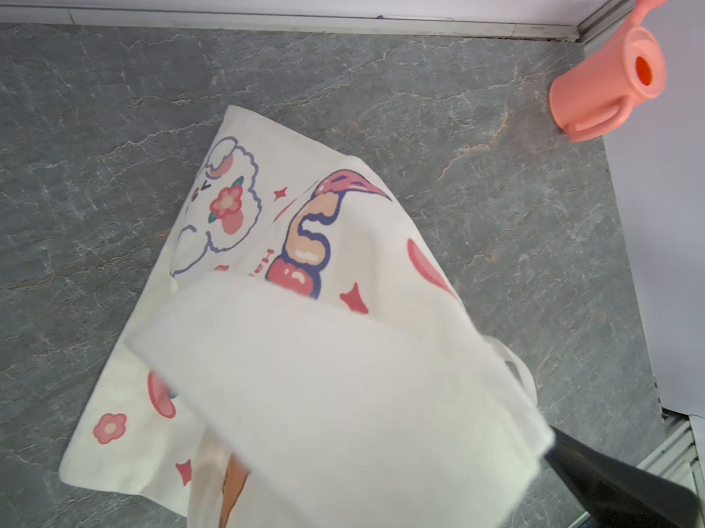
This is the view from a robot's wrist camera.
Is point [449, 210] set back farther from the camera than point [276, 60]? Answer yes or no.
Yes
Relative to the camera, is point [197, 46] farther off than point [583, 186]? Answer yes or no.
No
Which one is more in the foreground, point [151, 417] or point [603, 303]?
Point [151, 417]
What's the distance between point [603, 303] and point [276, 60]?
~61.0 centimeters
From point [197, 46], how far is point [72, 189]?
~17.9 centimeters
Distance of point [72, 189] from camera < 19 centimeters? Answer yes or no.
No
